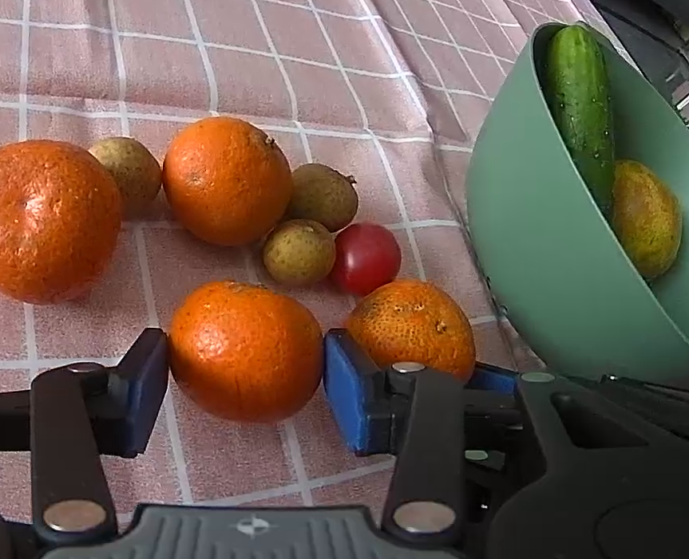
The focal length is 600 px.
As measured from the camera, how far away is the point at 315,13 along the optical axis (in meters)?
0.303

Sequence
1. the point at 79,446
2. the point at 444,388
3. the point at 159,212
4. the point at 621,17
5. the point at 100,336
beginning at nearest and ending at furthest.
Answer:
1. the point at 79,446
2. the point at 444,388
3. the point at 100,336
4. the point at 159,212
5. the point at 621,17

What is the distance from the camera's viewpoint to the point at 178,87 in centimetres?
22.1

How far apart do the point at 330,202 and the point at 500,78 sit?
0.756ft

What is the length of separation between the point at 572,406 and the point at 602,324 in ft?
0.413

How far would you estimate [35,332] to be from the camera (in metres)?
0.156

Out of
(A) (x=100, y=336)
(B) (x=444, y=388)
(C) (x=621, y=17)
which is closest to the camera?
(B) (x=444, y=388)

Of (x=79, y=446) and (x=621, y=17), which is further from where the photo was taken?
(x=621, y=17)

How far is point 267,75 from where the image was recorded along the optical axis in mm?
253

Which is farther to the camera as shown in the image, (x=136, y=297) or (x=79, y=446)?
(x=136, y=297)

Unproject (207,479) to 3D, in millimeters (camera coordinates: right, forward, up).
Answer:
(-38, 166, -60)

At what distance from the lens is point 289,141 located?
0.801 ft

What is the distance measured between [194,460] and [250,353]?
4.9 cm

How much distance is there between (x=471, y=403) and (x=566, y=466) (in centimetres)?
3.4

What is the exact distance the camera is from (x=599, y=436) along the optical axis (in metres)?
0.087

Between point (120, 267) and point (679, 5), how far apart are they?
360.6 cm

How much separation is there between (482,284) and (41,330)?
18.6 cm

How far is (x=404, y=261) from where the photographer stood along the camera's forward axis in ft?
0.818

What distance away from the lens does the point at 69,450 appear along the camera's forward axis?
74 millimetres

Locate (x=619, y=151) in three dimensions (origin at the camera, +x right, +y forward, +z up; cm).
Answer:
(17.2, 33.5, 7.3)

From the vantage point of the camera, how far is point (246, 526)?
0.196ft

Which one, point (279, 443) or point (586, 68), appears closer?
point (279, 443)

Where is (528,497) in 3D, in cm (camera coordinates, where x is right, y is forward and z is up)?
(2.2, 6.5, -2.6)
